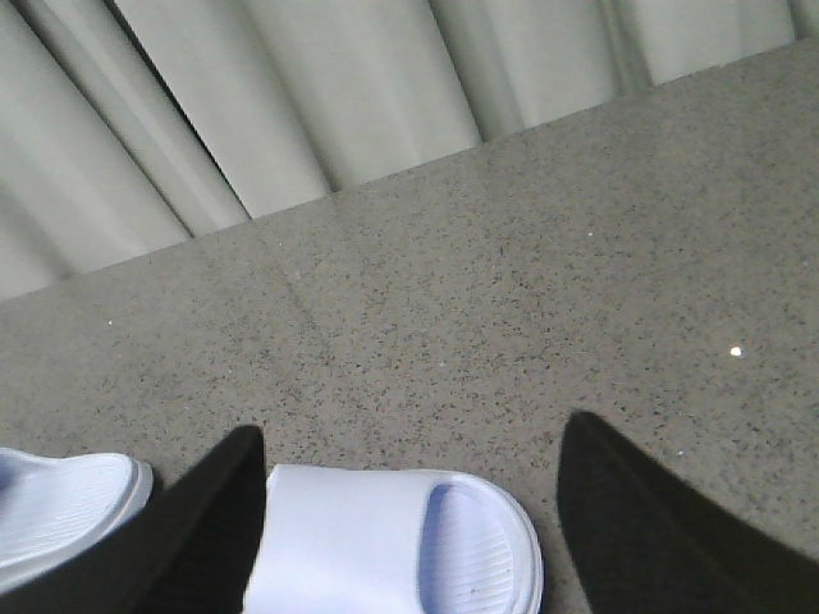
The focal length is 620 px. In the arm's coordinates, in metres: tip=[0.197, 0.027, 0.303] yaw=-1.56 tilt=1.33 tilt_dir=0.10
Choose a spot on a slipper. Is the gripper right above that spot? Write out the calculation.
Slipper: pixel (362, 543)
Spot straight below the gripper: below the picture
Error right in the picture ≈ -0.076 m
Error up in the picture ≈ 0.085 m
Picture right, in the arm's axes = (cos(yaw), sin(yaw)) = (cos(-1.56), sin(-1.56)) = (0.011, -1.000)
Picture up, in the arm's axes = (-sin(yaw), cos(yaw)) = (1.000, 0.011)
Move = error right × picture right + error up × picture up = -0.076 × (0.011, -1.000) + 0.085 × (1.000, 0.011) = (0.084, 0.077) m
Goal = tip + move = (0.197, 0.027) + (0.084, 0.077) = (0.281, 0.104) m
Length of the move = √(0.084² + 0.077²) = 0.114 m
Lined up (within 0.02 m)? 0.114 ≥ 0.02, so no
